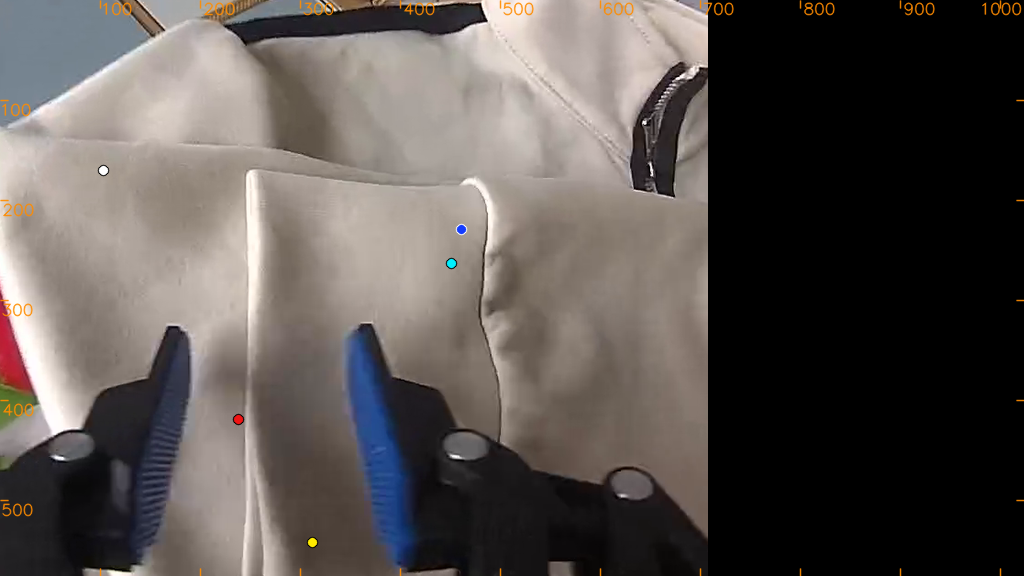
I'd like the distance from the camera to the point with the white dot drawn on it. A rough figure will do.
132 mm.
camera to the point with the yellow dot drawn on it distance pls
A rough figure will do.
122 mm.
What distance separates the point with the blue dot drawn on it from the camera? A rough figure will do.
161 mm.
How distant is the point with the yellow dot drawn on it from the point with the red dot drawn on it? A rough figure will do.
34 mm.
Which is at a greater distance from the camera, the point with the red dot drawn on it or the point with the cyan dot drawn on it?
The point with the cyan dot drawn on it.
